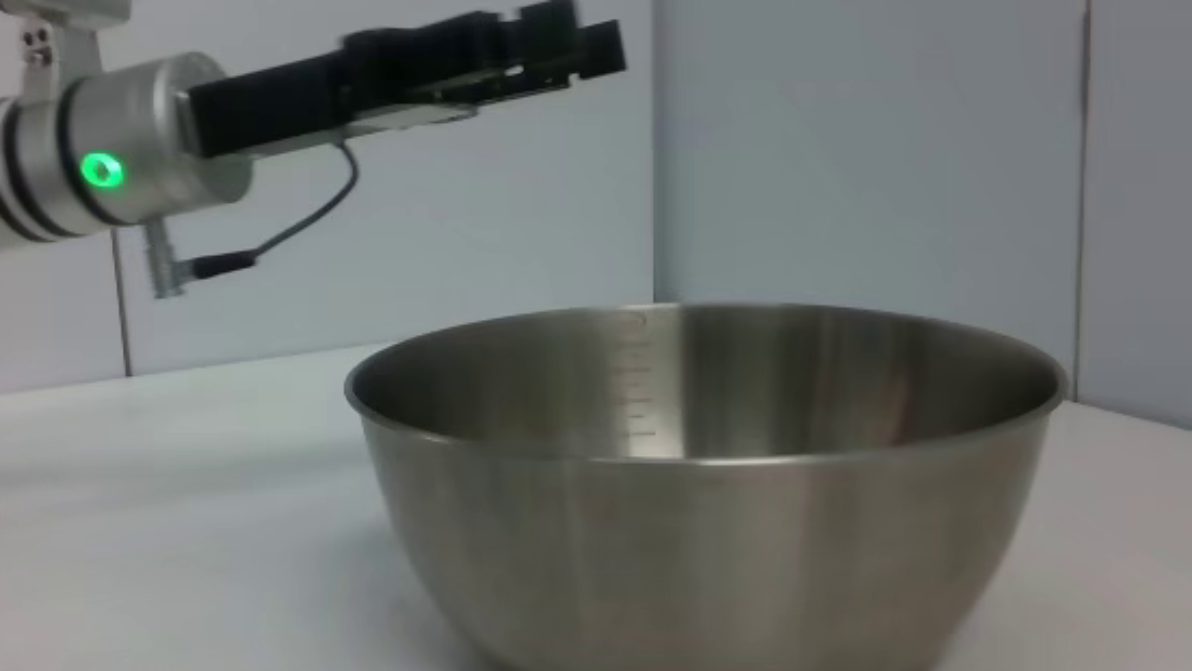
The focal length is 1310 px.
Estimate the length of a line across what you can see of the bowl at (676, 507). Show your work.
Physical span ≈ 17.6 cm
Edges: (390, 509), (1022, 509)
Span in pixels = 1022 − 390 = 632 px
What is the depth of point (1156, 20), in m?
0.63
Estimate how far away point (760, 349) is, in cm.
51.3
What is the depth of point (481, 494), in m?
0.34
